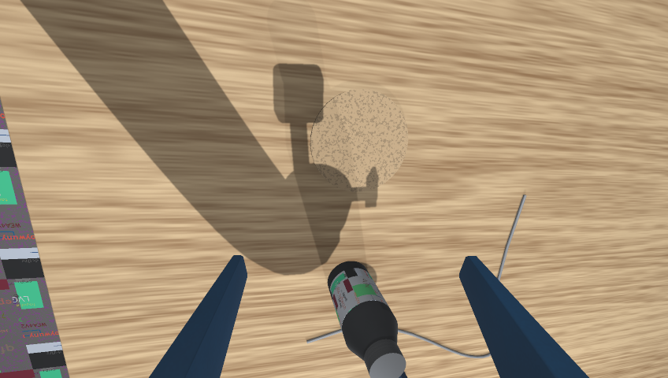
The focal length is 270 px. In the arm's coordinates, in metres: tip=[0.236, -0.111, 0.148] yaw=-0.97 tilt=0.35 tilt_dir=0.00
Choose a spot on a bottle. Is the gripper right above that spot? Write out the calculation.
Bottle: pixel (365, 320)
Going straight down, the gripper lands at: (307, 176)
Gap right in the image: about 0.036 m
Gap up in the image: about -0.106 m
Image right, in the arm's axes = (cos(yaw), sin(yaw)) = (cos(-0.97), sin(-0.97)) = (0.565, -0.825)
Image up, in the arm's axes = (-sin(yaw), cos(yaw)) = (0.825, 0.565)
Move = gap right * image right + gap up * image up = 0.036 * (0.565, -0.825) + (-0.106) * (0.825, 0.565) = (-0.067, -0.090) m
Target = tip + move = (0.236, -0.111) + (-0.067, -0.090) = (0.169, -0.201) m
Length of the move = sqrt((-0.067)^2 + (-0.090)^2) = 0.112 m
Lined up (within 0.02 m)? 0.112 >= 0.02, so no
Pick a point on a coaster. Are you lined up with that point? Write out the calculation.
Coaster: pixel (359, 140)
Going straight down, the gripper lands at: (307, 176)
Gap right in the image: about 0.052 m
Gap up in the image: about 0.035 m
Image right, in the arm's axes = (cos(yaw), sin(yaw)) = (cos(-0.97), sin(-0.97)) = (0.565, -0.825)
Image up, in the arm's axes = (-sin(yaw), cos(yaw)) = (0.825, 0.565)
Move = gap right * image right + gap up * image up = 0.052 * (0.565, -0.825) + 0.035 * (0.825, 0.565) = (0.058, -0.023) m
Target = tip + move = (0.236, -0.111) + (0.058, -0.023) = (0.294, -0.134) m
Length of the move = sqrt(0.058^2 + (-0.023)^2) = 0.062 m
Lined up (within 0.02 m)? 0.062 >= 0.02, so no
